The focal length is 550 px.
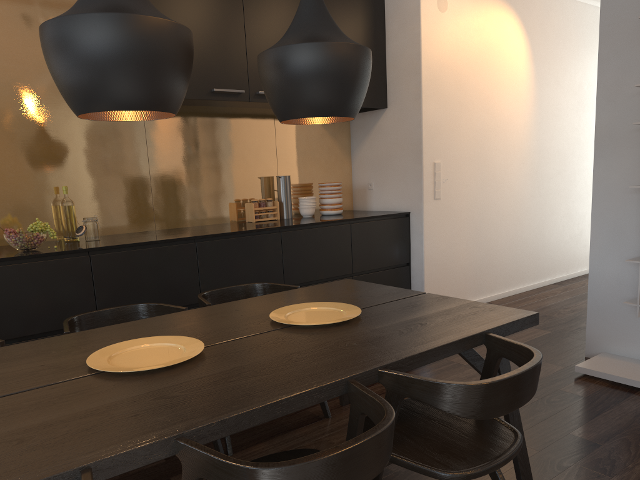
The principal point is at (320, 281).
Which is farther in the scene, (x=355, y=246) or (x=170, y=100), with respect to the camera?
(x=355, y=246)

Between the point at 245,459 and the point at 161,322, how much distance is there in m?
0.74

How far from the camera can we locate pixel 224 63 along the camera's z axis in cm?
361

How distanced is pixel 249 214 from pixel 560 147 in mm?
3299

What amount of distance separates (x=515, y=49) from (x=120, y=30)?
437cm

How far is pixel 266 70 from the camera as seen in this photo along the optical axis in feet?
6.18

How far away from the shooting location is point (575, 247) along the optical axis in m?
5.92

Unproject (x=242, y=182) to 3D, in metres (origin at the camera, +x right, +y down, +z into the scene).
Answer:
(-0.61, -0.77, 4.33)

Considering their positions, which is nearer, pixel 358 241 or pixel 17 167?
pixel 17 167

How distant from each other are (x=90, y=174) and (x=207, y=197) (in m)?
0.85

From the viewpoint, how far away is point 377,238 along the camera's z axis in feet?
14.2

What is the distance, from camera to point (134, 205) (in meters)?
3.84

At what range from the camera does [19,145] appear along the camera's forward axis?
3368 millimetres

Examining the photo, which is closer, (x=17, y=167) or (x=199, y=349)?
(x=199, y=349)

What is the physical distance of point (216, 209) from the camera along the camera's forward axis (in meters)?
4.22

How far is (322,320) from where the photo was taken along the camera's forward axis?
2.07m

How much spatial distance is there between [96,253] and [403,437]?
6.93ft

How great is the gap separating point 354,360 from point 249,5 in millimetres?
2972

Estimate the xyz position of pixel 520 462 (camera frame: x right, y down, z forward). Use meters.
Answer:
(0.76, 0.69, 2.10)

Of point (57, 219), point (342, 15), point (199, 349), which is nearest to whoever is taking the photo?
point (199, 349)

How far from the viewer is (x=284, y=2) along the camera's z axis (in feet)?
12.6

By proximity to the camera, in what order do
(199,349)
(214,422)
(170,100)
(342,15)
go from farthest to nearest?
(342,15) > (199,349) > (170,100) > (214,422)

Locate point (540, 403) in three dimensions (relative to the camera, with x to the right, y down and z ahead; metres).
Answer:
(1.14, 0.63, 2.86)
